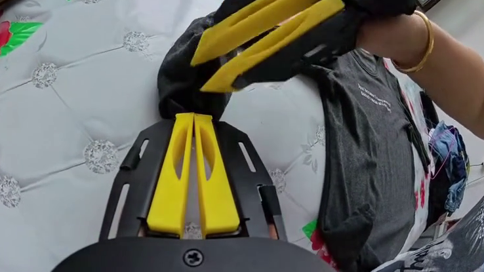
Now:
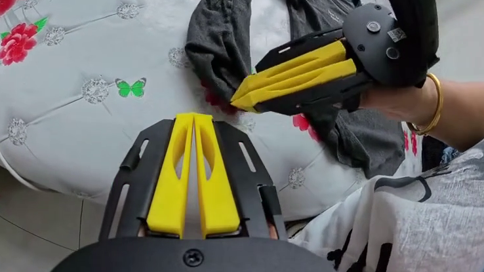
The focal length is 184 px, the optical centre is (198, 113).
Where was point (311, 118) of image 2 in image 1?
[335, 255]
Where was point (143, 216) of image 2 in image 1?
on the gripper
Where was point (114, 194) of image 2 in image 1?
on the gripper
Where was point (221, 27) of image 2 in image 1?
hidden
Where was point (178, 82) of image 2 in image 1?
hidden
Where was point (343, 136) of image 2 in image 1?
[362, 257]
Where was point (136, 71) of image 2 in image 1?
hidden
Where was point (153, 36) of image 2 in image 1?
hidden
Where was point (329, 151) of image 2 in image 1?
out of view
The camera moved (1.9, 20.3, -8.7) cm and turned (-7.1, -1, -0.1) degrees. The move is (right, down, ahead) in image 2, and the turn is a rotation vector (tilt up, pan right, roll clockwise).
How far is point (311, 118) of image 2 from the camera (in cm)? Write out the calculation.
In image 1: (335, 255)
Lens distortion: too large to triangulate
Depth ≈ 30.9 cm
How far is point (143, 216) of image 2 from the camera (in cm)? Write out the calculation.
In image 1: it moves with the camera, so can't triangulate
Depth ≈ 6.2 cm
